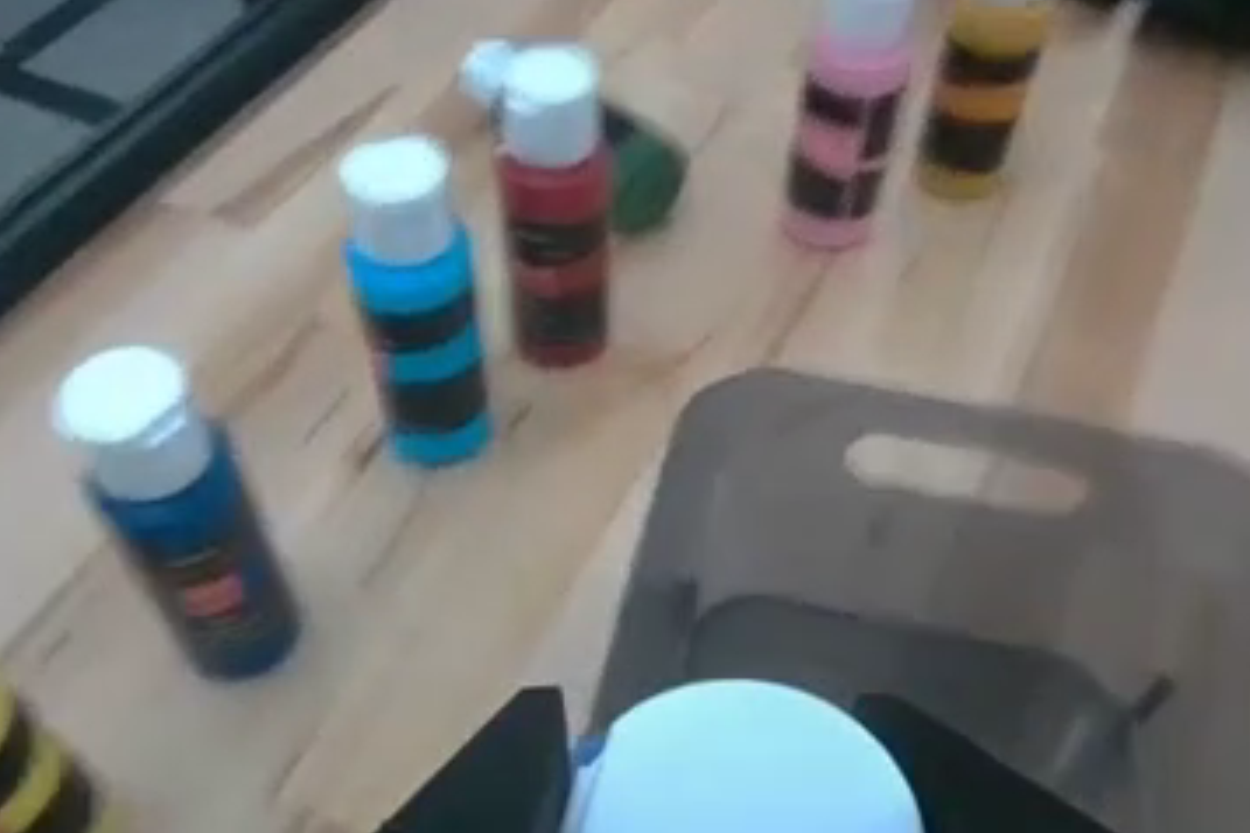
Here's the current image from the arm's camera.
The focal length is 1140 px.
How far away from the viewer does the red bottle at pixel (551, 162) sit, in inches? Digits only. 12.4
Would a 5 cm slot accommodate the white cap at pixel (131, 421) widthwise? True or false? True
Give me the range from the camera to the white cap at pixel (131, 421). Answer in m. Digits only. 0.234
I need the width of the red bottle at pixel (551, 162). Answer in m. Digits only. 0.029
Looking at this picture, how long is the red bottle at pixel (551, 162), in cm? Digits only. 9.9
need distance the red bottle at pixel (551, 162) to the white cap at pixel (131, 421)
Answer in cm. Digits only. 13.9
